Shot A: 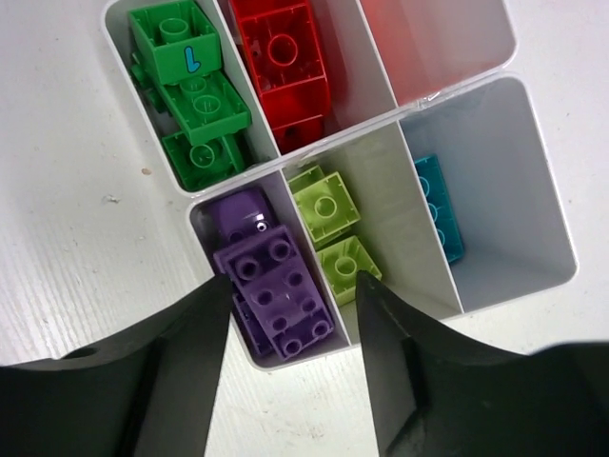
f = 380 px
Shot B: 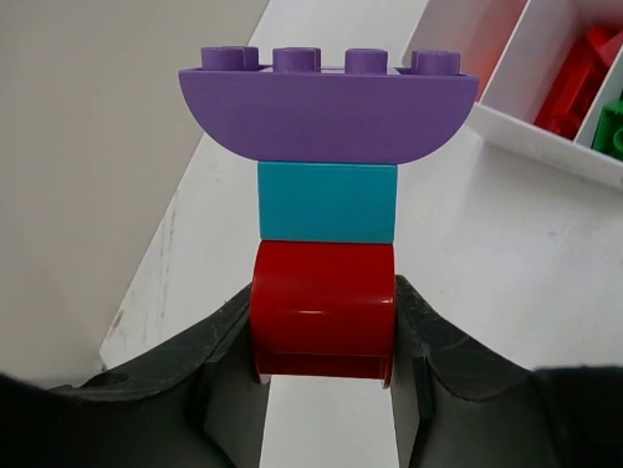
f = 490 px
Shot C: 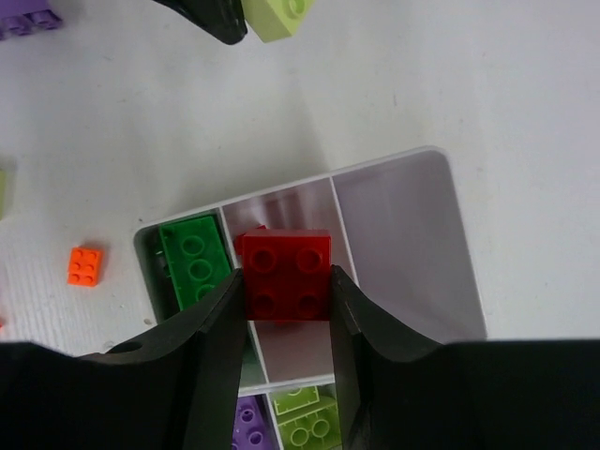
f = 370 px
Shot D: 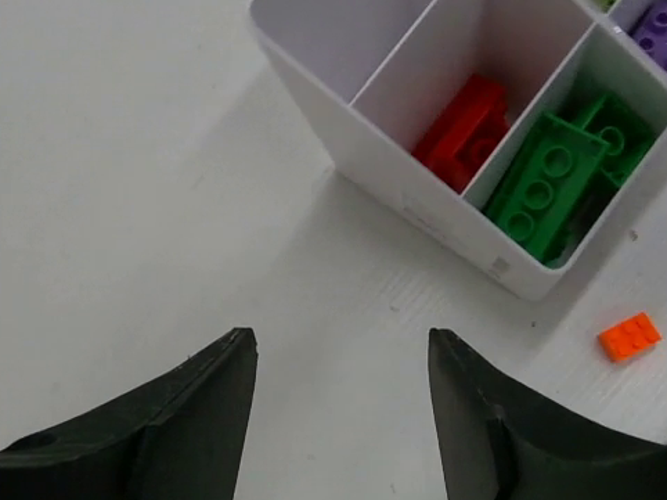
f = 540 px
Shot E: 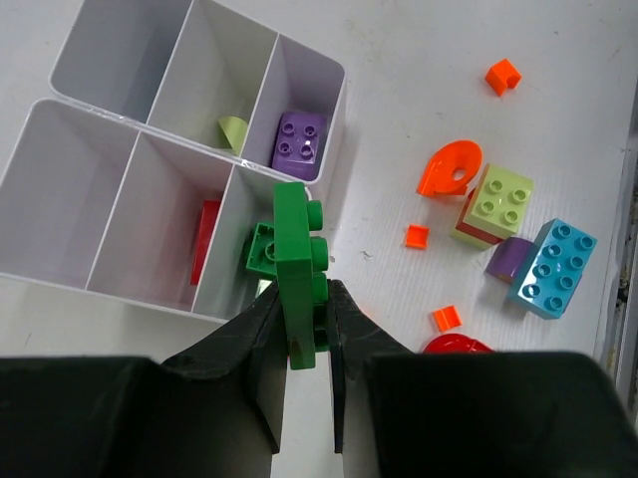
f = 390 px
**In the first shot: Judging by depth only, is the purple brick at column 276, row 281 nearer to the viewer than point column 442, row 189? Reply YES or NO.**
YES

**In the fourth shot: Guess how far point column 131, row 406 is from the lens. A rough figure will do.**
The z-distance from the camera to point column 131, row 406 is 9 centimeters.

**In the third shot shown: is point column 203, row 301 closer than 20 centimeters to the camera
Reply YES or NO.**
YES

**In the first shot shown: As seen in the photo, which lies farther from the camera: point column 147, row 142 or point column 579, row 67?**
Of the pair point column 147, row 142 and point column 579, row 67, the one farther out is point column 579, row 67.

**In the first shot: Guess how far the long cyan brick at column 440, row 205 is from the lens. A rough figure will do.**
The distance between the camera and the long cyan brick at column 440, row 205 comes out to 22 centimeters.

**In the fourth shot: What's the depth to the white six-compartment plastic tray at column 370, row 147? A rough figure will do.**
The distance between the lens and the white six-compartment plastic tray at column 370, row 147 is 23 centimeters.

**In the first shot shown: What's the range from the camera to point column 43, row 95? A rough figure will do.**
From the lens, point column 43, row 95 is about 22 centimeters away.

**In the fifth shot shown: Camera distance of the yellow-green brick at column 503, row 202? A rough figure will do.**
Relative to the camera, the yellow-green brick at column 503, row 202 sits at a depth of 26 centimeters.

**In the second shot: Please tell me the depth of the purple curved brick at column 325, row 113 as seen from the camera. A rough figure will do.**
From the lens, the purple curved brick at column 325, row 113 is about 10 centimeters away.

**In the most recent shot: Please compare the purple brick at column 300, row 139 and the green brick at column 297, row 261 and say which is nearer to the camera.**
Comparing how far the purple brick at column 300, row 139 and the green brick at column 297, row 261 are from the camera, the nearer is the green brick.

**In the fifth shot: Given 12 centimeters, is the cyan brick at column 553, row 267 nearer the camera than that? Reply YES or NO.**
NO

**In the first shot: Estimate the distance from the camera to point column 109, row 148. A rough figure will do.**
Point column 109, row 148 lies at roughly 23 centimeters from the camera.

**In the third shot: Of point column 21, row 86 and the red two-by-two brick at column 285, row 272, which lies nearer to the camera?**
Comparing point column 21, row 86 with the red two-by-two brick at column 285, row 272, the nearer to the camera is the red two-by-two brick at column 285, row 272.

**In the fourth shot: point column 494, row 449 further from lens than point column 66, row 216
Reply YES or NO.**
NO

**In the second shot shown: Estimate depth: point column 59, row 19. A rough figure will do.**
The distance between the camera and point column 59, row 19 comes out to 45 centimeters.

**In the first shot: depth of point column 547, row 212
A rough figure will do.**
The distance from the camera to point column 547, row 212 is 16 centimeters.

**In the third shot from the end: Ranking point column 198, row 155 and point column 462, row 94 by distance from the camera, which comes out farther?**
Checking point column 198, row 155 against point column 462, row 94, the farther from the camera turns out to be point column 462, row 94.

